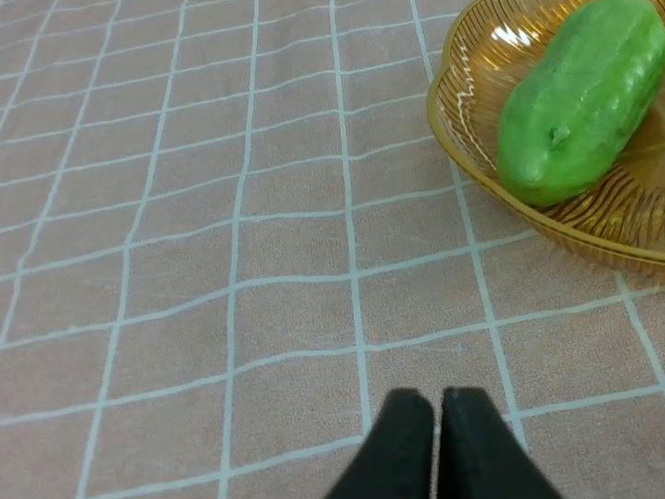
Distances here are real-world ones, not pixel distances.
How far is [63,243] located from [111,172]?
1.95 inches

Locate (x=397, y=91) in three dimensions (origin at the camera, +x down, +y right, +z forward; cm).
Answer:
(-7.9, 3.2, 40.7)

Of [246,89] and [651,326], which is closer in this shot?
[651,326]

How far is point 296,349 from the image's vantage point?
0.974ft

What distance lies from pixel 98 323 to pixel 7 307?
0.150 ft

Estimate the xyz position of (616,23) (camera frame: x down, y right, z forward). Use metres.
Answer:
(-0.090, 0.113, 0.320)

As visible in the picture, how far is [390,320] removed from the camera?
0.296m

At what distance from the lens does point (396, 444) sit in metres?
0.096

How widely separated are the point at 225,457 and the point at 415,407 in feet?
0.579

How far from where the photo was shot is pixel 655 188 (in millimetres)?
312

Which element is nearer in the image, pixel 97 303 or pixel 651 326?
pixel 651 326

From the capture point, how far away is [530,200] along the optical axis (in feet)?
0.942

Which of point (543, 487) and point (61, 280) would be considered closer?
point (543, 487)

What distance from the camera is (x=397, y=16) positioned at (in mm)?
464

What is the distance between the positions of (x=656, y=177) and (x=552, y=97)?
0.189ft

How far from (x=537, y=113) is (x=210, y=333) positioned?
145mm

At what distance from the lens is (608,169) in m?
0.309

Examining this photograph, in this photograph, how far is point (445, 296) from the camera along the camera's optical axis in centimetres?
29.8

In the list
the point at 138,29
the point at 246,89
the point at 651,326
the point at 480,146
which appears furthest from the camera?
the point at 138,29

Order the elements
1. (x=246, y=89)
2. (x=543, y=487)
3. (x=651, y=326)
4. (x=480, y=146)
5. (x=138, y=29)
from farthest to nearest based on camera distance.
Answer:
(x=138, y=29)
(x=246, y=89)
(x=480, y=146)
(x=651, y=326)
(x=543, y=487)

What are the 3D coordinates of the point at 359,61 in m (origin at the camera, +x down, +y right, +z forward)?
(-0.099, 0.014, 0.437)

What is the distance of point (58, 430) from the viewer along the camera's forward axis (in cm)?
29.6

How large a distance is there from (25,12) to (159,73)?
0.162 metres
